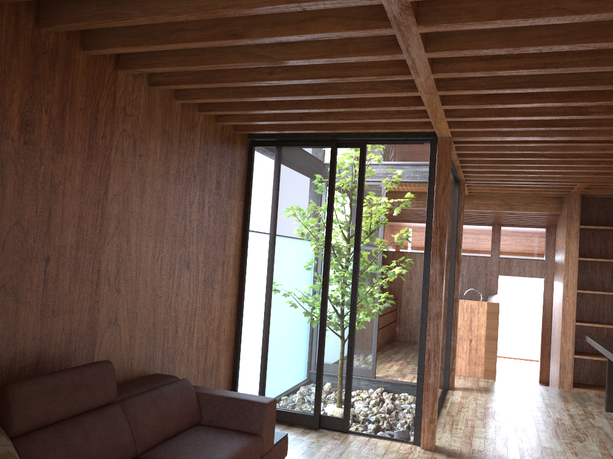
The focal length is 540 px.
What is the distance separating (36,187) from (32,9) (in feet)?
2.59

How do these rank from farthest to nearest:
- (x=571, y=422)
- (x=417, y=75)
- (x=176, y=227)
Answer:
(x=571, y=422), (x=176, y=227), (x=417, y=75)

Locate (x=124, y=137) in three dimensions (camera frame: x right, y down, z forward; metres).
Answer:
(-1.02, -0.52, 3.06)

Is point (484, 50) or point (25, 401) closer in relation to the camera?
point (25, 401)

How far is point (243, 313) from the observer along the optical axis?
177 inches

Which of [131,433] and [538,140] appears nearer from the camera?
[131,433]

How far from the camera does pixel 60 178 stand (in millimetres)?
2629

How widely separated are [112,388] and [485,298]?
7.42 meters

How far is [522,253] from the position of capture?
888 cm

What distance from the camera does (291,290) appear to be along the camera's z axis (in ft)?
14.3

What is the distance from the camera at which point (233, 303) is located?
14.5ft

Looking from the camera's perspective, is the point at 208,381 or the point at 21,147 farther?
the point at 208,381

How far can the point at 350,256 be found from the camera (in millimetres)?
4273

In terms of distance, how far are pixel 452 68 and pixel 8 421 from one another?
2.50 metres

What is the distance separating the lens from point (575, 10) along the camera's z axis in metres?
1.99

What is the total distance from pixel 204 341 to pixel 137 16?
7.98ft

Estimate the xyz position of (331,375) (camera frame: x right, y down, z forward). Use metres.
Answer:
(0.20, 1.15, 4.26)

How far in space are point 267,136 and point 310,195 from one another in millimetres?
620

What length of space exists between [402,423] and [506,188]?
3021mm

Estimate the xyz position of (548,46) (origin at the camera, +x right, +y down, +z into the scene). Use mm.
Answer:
(1023, -773, 2281)

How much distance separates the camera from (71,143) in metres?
2.69

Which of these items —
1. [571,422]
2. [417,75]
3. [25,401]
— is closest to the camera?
[25,401]

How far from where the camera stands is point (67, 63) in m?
2.64
